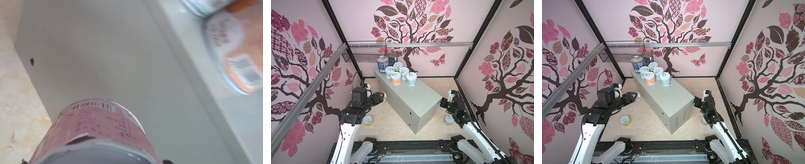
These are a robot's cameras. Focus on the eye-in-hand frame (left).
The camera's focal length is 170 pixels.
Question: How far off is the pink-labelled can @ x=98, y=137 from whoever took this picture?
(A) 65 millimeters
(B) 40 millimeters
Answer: A

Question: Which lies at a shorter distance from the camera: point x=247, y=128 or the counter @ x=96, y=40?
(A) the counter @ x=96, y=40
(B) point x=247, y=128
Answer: B

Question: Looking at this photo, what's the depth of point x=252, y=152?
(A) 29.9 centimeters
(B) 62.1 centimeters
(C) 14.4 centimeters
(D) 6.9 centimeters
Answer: C

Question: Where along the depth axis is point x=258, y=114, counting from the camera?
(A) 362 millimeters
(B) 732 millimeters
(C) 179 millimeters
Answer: C

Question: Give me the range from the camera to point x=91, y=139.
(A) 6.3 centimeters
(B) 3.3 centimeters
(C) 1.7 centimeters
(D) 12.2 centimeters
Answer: A

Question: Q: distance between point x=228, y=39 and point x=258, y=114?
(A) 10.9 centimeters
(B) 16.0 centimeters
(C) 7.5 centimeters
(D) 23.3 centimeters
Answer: C

